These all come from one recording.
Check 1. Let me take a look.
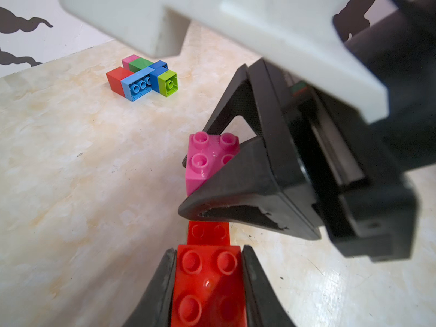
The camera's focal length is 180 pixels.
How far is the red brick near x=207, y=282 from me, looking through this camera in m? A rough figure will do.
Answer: 0.08
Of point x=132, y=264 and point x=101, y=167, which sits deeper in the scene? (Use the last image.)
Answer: point x=101, y=167
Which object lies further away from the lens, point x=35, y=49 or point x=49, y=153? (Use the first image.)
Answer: point x=35, y=49
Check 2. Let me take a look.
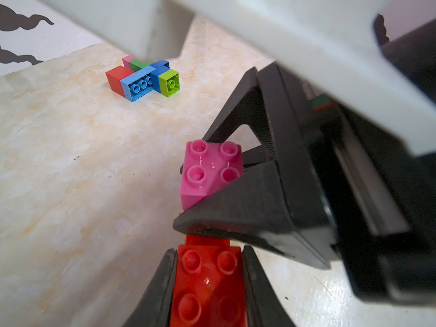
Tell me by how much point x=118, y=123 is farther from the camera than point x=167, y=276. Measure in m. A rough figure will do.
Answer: 0.20
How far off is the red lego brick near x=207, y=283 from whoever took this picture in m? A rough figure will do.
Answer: 0.08
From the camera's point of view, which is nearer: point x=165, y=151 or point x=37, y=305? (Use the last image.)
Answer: point x=37, y=305
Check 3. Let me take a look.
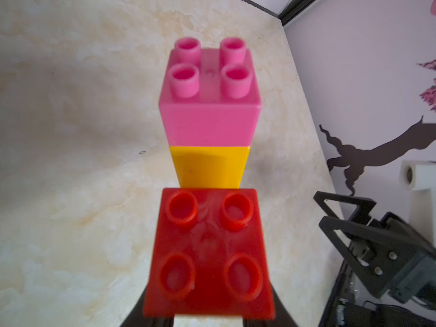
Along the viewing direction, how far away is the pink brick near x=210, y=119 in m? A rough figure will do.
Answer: 0.06
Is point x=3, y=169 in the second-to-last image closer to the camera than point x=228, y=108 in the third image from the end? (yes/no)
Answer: No
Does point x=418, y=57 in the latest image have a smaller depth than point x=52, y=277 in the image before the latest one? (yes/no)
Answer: No
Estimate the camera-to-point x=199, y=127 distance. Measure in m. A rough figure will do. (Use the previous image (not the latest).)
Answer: 0.27
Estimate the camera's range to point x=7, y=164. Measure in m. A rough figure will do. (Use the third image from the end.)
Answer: 0.22
